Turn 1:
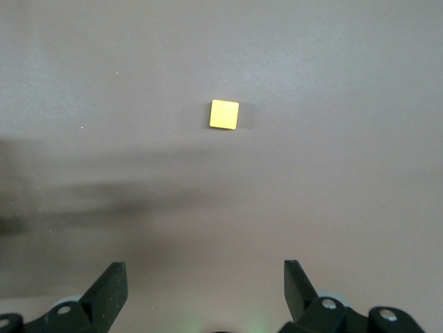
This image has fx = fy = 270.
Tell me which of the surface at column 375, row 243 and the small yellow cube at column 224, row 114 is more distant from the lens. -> Of the pair the surface at column 375, row 243 and the small yellow cube at column 224, row 114, the one farther out is the surface at column 375, row 243.
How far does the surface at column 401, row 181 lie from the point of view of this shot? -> From the viewpoint of this photo, the surface at column 401, row 181 is 57.9 cm away.
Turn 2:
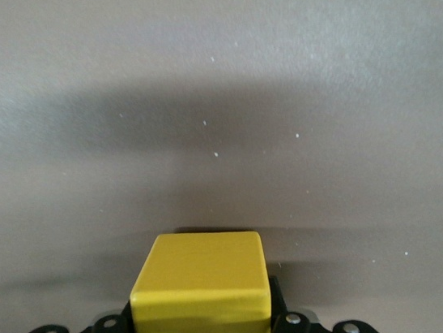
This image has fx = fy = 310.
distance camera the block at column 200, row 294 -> Seen from the camera, the block at column 200, row 294 lies at a depth of 11.4 cm.
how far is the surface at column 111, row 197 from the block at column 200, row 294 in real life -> As the crow flies, the block at column 200, row 294 to the surface at column 111, row 197 is 7.7 cm.
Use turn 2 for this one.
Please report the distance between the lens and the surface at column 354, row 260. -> In camera coordinates, the surface at column 354, row 260 has a depth of 15.8 cm.
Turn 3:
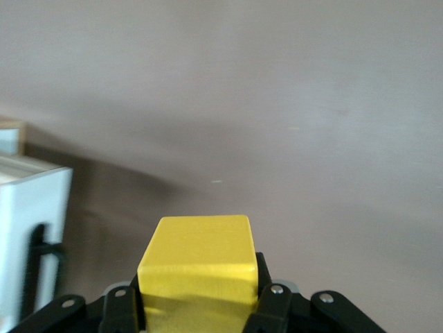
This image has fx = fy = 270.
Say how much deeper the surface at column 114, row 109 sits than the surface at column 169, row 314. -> The front-to-back separation from the surface at column 169, row 314 back to the surface at column 114, row 109 is 29.6 cm.
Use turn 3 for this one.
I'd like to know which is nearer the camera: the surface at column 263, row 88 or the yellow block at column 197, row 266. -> Between the surface at column 263, row 88 and the yellow block at column 197, row 266, the one that comes first in depth is the yellow block at column 197, row 266.
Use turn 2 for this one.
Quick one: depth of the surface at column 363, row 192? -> The distance from the camera to the surface at column 363, row 192 is 14.9 cm.
